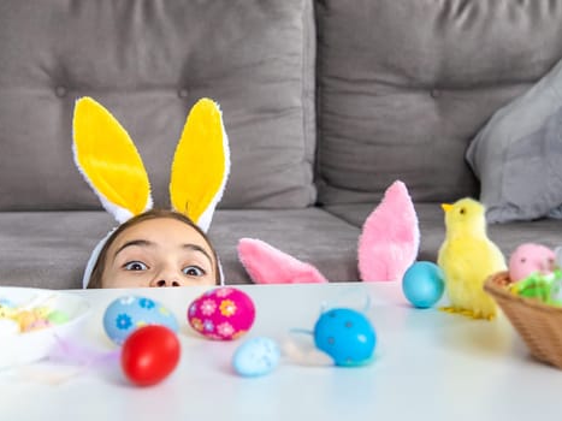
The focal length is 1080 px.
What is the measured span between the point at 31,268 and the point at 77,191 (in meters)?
0.56

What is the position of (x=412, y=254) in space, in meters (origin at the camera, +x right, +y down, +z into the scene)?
(0.21, 0.07, 1.70)

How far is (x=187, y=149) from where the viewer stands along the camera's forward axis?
5.81ft

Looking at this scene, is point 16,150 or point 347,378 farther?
point 16,150

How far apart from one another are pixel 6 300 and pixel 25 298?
0.03 metres

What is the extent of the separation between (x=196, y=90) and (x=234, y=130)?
0.12 m

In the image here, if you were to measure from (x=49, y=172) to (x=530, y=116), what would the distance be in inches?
38.9

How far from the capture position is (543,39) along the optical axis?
243cm

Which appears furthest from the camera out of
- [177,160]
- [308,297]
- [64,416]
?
[177,160]

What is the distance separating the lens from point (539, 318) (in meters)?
0.82

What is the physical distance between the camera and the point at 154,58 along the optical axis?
2.30 metres

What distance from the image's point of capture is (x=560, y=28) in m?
2.43

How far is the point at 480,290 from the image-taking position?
1.03m

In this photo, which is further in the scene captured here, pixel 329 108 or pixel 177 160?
pixel 329 108

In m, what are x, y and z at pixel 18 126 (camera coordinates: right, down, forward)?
(-0.55, -0.17, 2.25)

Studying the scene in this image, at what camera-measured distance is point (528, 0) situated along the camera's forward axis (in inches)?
96.9

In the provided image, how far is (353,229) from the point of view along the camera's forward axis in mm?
2062

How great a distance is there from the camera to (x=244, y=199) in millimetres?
2315

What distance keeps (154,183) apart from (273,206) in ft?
0.90

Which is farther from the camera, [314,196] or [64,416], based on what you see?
[314,196]

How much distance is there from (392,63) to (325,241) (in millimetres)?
647

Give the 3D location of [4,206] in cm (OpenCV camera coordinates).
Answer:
(-58, -1, 226)

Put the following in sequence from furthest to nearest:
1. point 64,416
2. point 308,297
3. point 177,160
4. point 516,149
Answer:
point 516,149
point 177,160
point 308,297
point 64,416
